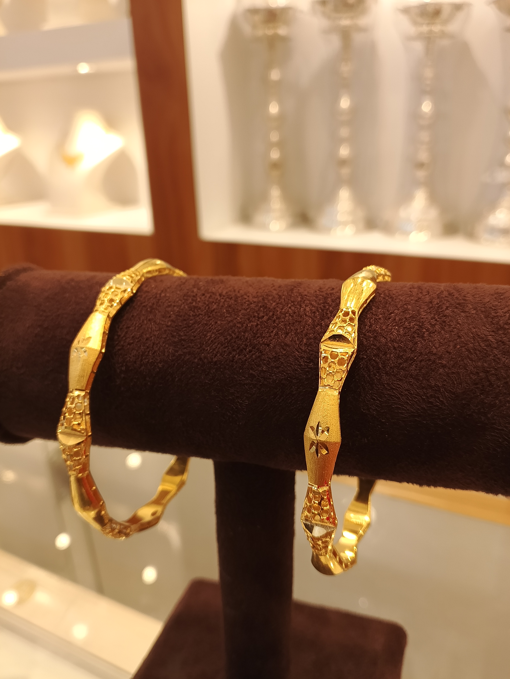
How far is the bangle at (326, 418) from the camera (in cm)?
12.2
